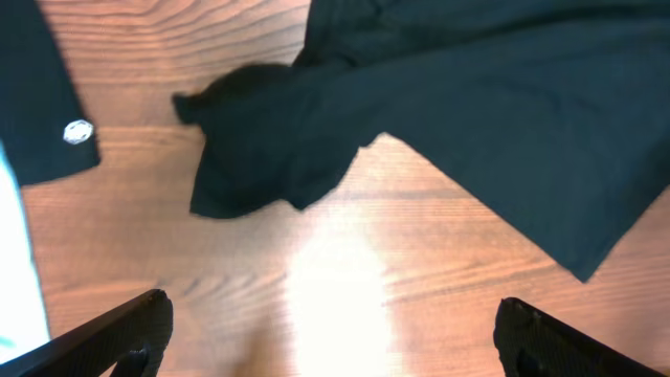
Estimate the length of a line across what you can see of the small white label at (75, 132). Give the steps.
Physical size ~ 2.7 cm
Edge pixels: (63, 137), (92, 126)
Size in pixels = sqrt((92 - 63)**2 + (137 - 126)**2) = 31 px
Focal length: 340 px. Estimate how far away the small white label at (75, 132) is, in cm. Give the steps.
Distance from the camera = focal length * physical size / size in pixels = 340 * 2.7 / 31 = 29.6 cm
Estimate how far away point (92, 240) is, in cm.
34.2
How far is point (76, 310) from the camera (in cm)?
36.1
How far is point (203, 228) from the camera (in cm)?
35.2
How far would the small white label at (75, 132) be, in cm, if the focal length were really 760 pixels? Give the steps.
Distance from the camera = focal length * physical size / size in pixels = 760 * 2.7 / 31 = 66.2 cm
